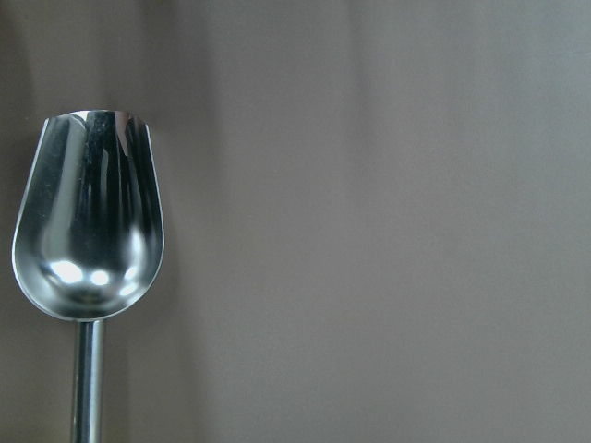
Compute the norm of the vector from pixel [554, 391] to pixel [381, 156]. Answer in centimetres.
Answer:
My estimate is 25.1 centimetres.
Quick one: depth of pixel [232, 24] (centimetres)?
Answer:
Approximately 31.6 centimetres.
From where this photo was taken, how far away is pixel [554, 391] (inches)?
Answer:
14.3 inches from the camera.
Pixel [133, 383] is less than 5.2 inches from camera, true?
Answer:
No
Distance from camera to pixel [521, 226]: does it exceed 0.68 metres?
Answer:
No
